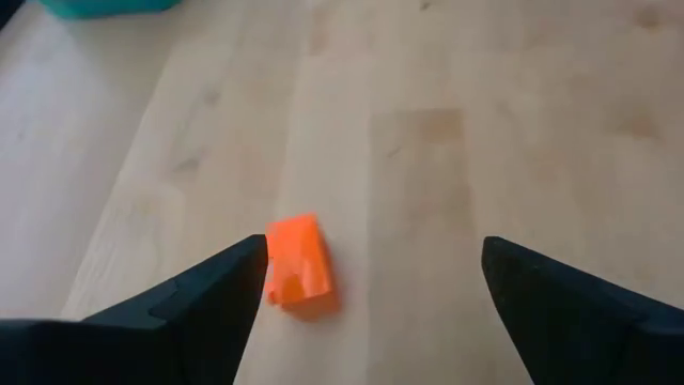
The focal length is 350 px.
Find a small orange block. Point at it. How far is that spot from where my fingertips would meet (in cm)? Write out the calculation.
Where the fingertips would meet: pixel (376, 257), depth ~ 11.0 cm
Small orange block: pixel (297, 262), depth ~ 12.6 cm
Ahead = object depth - fingertip depth = 12.6 - 11.0 = 1.6 cm
Right of the fingertips ~ -2.7 cm
Down from the fingertips ~ 0.5 cm
Straight-line distance = sqrt(ahead**2 + right**2 + down**2) = sqrt(1.6**2 + (-2.7)**2 + 0.5**2) = 3.2 cm
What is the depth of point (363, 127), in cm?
19.1
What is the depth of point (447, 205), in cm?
16.2
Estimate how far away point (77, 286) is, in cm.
16.4
